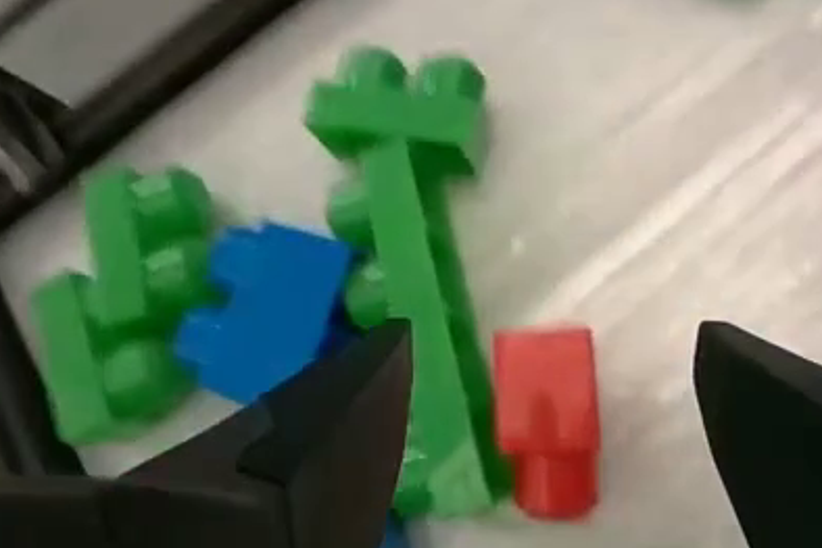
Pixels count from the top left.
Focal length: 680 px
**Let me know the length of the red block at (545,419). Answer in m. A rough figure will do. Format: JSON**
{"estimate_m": 0.06}

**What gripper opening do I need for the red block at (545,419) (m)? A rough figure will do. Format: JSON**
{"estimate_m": 0.03}

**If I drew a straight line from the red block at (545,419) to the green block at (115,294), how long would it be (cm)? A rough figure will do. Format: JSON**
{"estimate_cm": 16}

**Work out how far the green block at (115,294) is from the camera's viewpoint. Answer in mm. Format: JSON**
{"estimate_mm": 241}

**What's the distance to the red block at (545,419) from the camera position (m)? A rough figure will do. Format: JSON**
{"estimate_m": 0.20}

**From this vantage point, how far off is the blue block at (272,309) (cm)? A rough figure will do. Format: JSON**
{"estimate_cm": 23}

